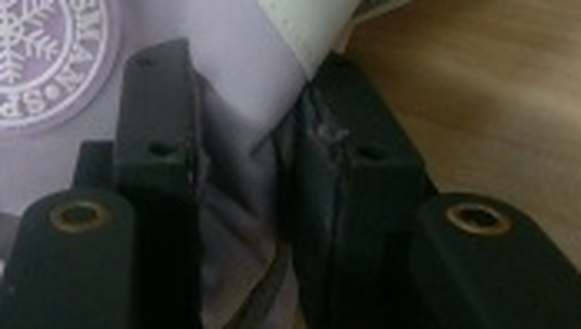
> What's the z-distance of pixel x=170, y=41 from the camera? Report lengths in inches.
3.4 inches
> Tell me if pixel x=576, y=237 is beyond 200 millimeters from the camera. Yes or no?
No
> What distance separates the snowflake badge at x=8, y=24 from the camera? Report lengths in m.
0.081 meters
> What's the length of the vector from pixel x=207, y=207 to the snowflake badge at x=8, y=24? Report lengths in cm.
3.3 centimeters
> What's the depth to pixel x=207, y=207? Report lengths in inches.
3.6 inches
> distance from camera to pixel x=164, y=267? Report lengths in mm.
75 millimeters
